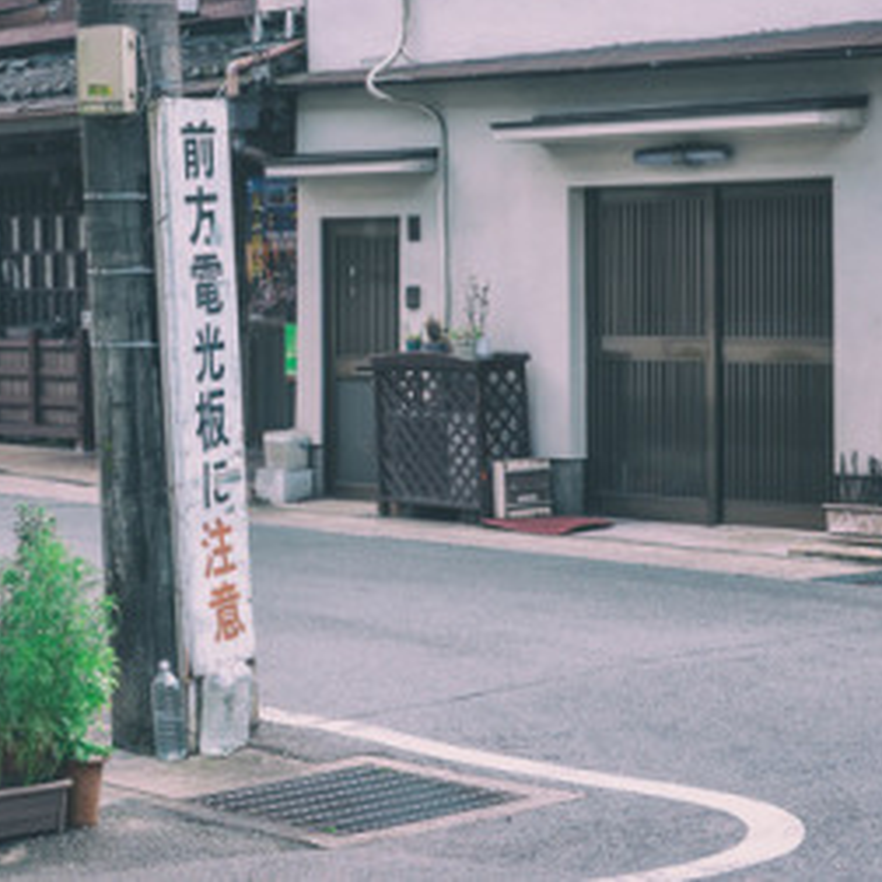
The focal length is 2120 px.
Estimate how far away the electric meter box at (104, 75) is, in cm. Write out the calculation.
Edge pixels: (109, 23), (108, 115)
Physical span ≈ 38.6 cm
Span in the image = √((109 - 108)² + (115 - 23)²) = 92 px
Distance from the camera = focal length · physical span / span in the image = 2120 · 38.6 / 92 = 889.5 cm
